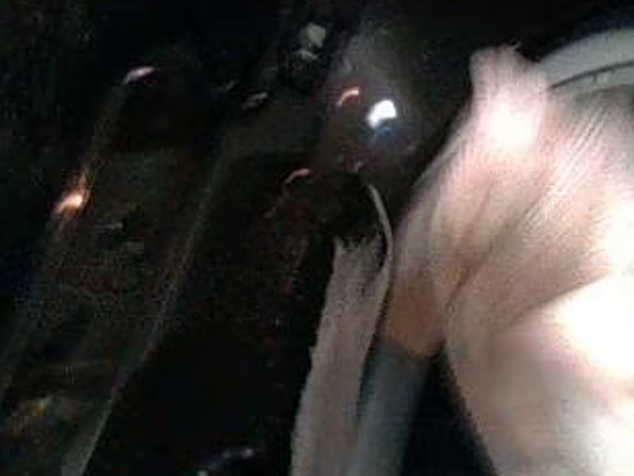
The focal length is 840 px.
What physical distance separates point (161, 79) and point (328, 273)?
0.310m

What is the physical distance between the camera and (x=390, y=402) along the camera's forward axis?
450 millimetres

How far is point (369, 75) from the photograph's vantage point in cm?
44.1

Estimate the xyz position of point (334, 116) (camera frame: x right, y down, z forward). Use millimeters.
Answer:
(9, -61, 426)

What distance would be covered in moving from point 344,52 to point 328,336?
373 mm

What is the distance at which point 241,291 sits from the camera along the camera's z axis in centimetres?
7.6

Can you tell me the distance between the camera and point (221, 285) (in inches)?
3.09

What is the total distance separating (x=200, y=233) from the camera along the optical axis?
1.248 ft

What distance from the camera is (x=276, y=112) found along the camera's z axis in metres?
0.407

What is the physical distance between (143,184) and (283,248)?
0.301 m

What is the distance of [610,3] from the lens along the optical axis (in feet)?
1.311

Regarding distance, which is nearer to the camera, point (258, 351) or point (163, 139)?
point (258, 351)

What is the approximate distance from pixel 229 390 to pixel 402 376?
382mm

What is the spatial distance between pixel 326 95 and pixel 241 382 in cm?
36.8

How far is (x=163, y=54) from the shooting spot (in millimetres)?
374

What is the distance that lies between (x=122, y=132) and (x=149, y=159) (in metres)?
0.016

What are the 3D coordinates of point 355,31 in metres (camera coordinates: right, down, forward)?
(0.020, -0.109, 0.441)

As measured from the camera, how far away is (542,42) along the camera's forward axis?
443 mm

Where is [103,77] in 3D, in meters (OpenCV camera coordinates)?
(-0.088, -0.067, 0.359)
